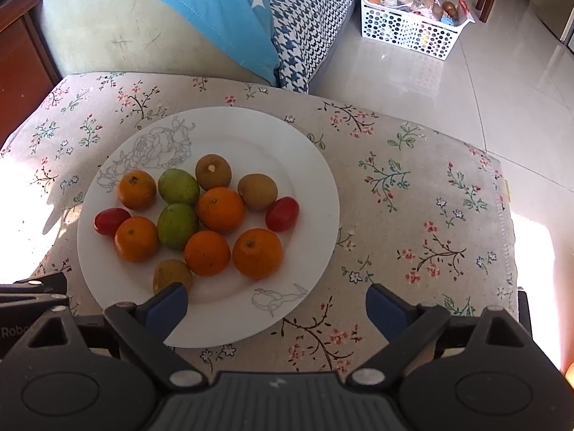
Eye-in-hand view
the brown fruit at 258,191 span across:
25mm
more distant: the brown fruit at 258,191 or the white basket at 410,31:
The white basket
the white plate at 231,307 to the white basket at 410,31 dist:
1125mm
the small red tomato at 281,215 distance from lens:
211mm
